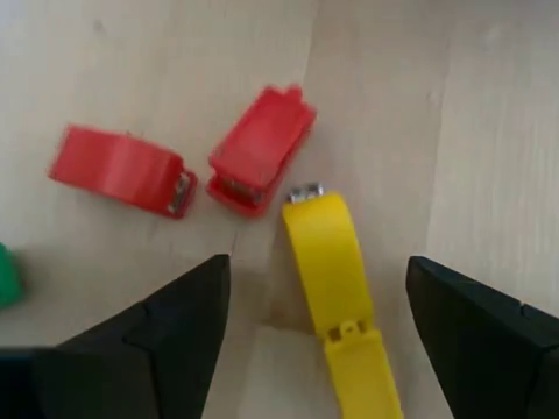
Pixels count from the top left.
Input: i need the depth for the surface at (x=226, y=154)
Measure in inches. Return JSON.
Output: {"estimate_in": 3.7}
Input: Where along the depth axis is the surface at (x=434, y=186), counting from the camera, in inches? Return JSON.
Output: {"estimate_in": 4.6}
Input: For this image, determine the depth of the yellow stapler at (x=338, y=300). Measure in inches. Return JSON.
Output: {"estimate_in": 4.0}
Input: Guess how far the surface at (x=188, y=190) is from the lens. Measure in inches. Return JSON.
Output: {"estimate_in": 4.5}
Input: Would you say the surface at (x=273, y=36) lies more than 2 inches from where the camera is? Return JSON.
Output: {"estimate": true}
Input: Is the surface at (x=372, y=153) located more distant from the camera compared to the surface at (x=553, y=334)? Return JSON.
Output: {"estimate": true}
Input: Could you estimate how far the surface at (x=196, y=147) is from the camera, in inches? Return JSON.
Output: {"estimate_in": 4.7}
